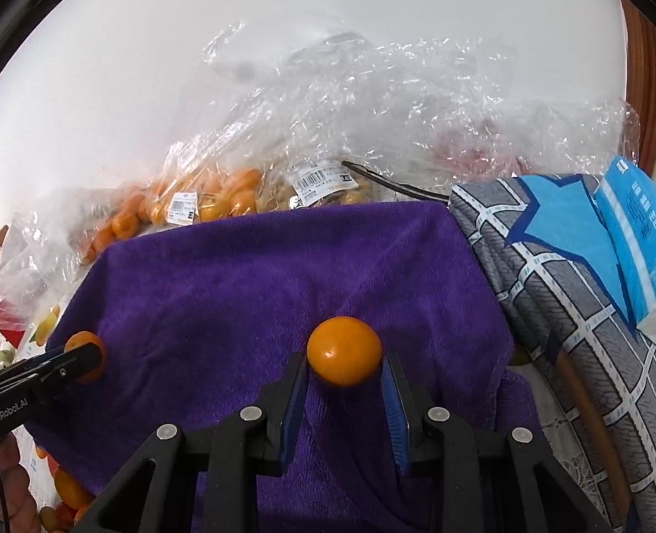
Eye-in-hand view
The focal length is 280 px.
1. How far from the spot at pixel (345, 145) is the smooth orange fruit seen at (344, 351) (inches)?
8.3 inches
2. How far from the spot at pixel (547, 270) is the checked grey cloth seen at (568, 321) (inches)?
1.1 inches
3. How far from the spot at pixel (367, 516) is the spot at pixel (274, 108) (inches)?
13.7 inches
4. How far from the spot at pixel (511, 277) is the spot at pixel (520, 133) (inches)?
8.6 inches
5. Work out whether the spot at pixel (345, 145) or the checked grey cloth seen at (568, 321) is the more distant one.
the spot at pixel (345, 145)
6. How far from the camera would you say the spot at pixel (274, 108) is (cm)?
27.6 centimetres
